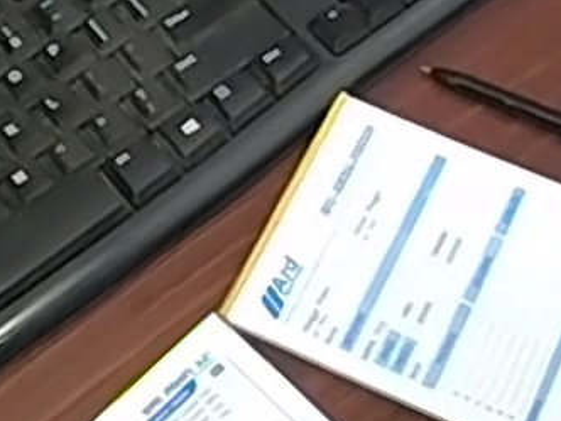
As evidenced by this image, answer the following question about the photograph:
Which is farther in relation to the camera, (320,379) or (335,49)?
(335,49)

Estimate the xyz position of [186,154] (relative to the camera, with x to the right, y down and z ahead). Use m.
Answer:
(-0.036, -0.021, 0.462)

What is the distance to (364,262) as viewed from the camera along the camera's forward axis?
448 mm

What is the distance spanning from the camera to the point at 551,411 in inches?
16.44

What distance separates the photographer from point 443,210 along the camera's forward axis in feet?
1.499

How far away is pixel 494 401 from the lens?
0.421m

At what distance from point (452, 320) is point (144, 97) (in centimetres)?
14.8

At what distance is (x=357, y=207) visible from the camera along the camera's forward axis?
45.8 cm

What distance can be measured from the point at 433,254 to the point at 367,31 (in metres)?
0.099

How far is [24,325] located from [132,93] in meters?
0.099

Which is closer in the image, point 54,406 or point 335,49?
point 54,406

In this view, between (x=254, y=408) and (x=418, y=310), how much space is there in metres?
0.070

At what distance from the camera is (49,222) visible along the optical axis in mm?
452

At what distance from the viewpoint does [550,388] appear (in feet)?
1.383

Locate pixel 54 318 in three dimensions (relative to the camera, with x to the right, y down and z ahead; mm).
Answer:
(-83, 40, 445)

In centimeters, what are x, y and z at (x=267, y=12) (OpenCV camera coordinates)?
(-0.5, -8.0, 48.6)

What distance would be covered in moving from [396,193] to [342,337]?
0.063 m

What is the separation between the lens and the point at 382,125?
474 millimetres

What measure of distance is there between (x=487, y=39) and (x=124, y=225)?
17.0 centimetres

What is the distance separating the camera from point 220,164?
0.462 m
